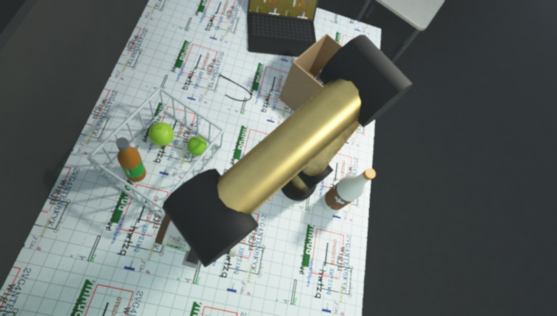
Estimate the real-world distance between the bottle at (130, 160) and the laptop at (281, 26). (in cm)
About 88.5 centimeters

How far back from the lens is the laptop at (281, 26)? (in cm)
About 144.5 centimeters

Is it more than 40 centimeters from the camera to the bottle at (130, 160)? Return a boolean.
True

